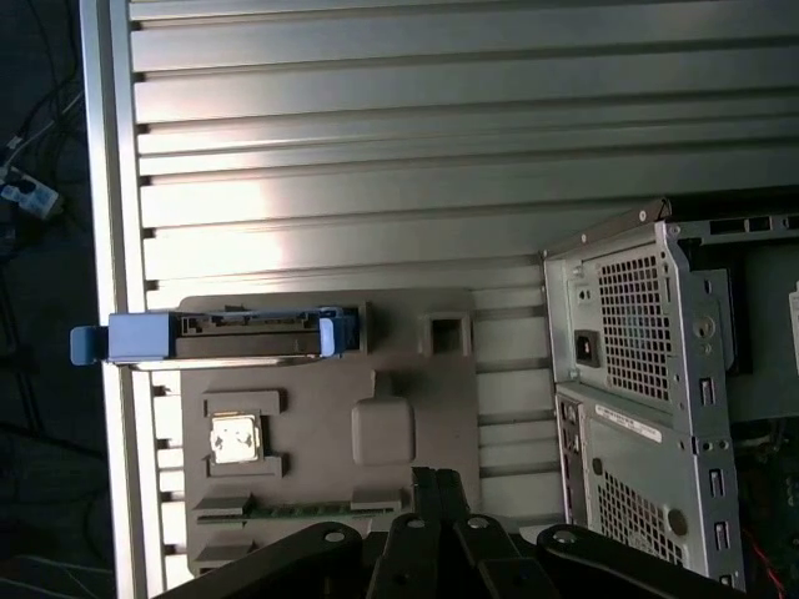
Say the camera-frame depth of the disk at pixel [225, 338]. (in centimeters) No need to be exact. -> Estimated at 22 centimeters.
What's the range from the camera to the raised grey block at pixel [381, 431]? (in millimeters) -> Somewhere near 228 millimeters.
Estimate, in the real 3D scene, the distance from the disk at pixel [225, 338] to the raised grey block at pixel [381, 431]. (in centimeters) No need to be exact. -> It's about 8 centimeters.
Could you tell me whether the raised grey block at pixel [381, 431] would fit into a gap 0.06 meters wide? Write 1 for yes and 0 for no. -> 1
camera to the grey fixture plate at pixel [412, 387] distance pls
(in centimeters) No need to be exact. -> Roughly 37 centimeters.
